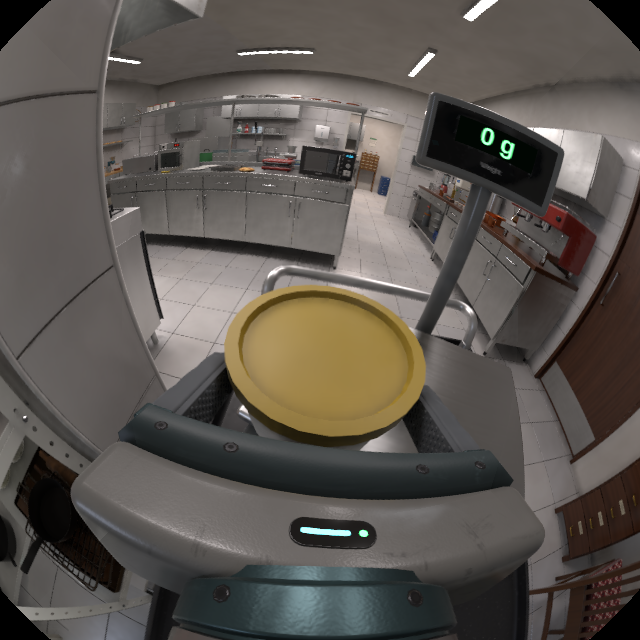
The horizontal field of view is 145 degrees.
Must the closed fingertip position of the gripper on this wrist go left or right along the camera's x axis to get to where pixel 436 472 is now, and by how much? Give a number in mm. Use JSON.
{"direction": "right", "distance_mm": 35}

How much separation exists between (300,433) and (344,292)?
119 millimetres

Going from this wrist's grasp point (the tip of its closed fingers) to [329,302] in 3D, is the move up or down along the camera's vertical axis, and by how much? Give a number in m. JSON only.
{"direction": "up", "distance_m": 0.049}

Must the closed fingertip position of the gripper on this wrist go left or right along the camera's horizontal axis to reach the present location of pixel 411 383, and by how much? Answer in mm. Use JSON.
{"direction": "right", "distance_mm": 50}

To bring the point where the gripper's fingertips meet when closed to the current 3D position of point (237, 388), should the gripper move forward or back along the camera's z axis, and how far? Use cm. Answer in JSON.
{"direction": "back", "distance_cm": 8.9}

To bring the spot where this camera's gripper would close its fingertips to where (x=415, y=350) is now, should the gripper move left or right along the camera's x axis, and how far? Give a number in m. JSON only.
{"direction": "right", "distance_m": 0.060}

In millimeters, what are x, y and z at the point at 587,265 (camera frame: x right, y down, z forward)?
(2145, -437, 1161)

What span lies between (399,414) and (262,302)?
113 millimetres

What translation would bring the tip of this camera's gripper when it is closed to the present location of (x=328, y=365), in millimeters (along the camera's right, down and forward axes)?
(4, -10, -64)

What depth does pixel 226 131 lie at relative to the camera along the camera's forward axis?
13.206 ft

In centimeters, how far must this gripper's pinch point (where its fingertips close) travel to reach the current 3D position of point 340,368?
6.6

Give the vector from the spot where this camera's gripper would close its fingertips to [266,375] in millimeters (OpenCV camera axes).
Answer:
(-30, -6, -76)

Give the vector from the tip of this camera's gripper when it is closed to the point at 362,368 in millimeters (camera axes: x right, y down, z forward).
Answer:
(23, -8, -62)

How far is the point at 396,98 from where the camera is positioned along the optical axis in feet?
11.207

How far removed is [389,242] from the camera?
11.524 feet

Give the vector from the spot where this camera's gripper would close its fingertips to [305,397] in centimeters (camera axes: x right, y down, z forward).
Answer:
(-0.9, 0.3, -8.2)

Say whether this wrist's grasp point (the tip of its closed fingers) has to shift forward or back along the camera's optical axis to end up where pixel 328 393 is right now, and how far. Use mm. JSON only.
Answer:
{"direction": "back", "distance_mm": 79}

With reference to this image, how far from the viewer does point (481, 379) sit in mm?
285

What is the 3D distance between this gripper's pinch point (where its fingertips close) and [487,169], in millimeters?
281

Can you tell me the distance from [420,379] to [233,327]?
115 millimetres
